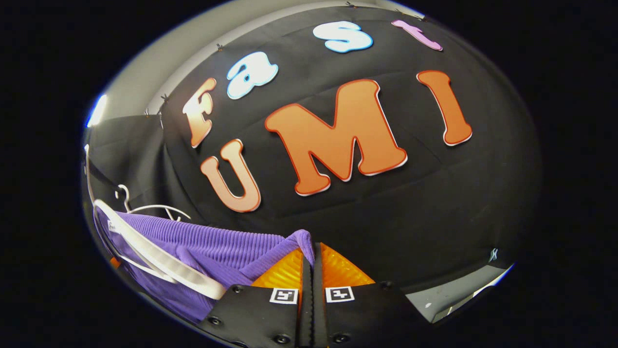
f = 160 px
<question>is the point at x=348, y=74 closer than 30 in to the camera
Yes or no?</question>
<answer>Yes.</answer>
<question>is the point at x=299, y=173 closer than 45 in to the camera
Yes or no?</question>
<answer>Yes.</answer>
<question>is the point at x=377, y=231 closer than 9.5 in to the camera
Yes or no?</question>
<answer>No.</answer>
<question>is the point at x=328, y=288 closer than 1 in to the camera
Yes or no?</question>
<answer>No.</answer>
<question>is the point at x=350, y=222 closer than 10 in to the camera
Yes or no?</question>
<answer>No.</answer>
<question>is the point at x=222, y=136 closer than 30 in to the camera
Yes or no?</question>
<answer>Yes.</answer>
